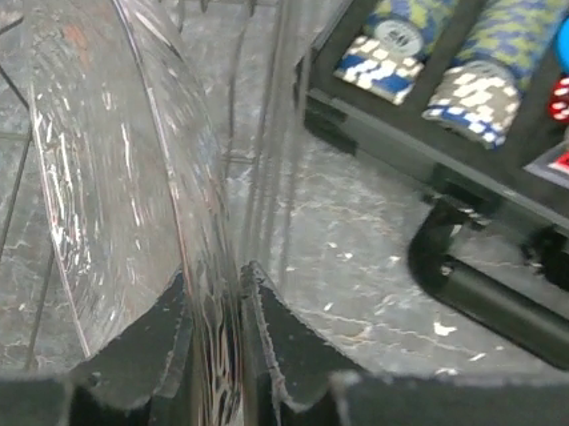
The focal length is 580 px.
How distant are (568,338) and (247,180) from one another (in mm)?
191

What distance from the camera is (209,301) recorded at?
4.82 inches

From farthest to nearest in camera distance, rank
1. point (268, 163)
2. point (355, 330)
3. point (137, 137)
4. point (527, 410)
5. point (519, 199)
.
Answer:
1. point (268, 163)
2. point (355, 330)
3. point (519, 199)
4. point (137, 137)
5. point (527, 410)

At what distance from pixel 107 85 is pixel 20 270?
0.652ft

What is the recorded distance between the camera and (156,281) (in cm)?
17.7

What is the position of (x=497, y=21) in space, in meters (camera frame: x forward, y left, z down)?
(0.305, -0.108, -0.098)

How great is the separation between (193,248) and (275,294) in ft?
0.070

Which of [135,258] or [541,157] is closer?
[135,258]

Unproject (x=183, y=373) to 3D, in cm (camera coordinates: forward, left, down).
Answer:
(8.3, 1.5, 2.3)

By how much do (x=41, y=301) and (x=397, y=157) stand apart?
216 millimetres

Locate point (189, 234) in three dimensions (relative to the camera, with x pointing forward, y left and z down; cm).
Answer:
(12.5, 2.1, 0.5)

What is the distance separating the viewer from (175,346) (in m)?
0.089

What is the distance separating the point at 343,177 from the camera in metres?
0.353

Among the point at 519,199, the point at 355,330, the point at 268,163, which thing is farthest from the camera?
the point at 268,163

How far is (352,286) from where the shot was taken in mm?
333

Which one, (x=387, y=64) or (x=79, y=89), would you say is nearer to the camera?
(x=79, y=89)

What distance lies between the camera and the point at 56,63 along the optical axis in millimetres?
188

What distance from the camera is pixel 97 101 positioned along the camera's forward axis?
0.600ft

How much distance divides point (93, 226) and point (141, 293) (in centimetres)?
3.4

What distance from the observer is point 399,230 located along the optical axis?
34.4 cm

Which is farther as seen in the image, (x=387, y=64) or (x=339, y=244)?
(x=339, y=244)

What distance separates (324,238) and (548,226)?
0.116 meters

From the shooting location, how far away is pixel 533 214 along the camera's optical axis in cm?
29.0
